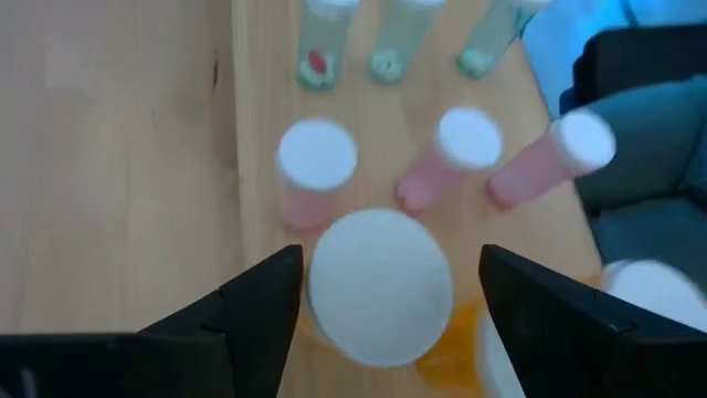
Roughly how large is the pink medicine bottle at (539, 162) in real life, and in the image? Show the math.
Physical size ≈ 6.4 cm
Endpoints: (489, 188), (609, 128)
Size in pixels = √((609 − 489)² + (188 − 128)²) = 134 px
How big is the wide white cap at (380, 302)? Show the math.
Physical size ≈ 4.5 cm
Endpoints: (380, 209), (380, 366)
Size in pixels = 366 − 209 = 157 px
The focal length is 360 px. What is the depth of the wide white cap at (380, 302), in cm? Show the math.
Depth = focal length × physical size ÷ size in pixels = 360 × 4.5 ÷ 157 = 10.3 cm
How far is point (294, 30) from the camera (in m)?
0.214
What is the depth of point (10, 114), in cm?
20.5
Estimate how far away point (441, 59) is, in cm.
23.3
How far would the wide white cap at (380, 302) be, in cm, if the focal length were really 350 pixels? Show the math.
Depth = focal length × physical size ÷ size in pixels = 350 × 4.5 ÷ 157 = 10.0 cm
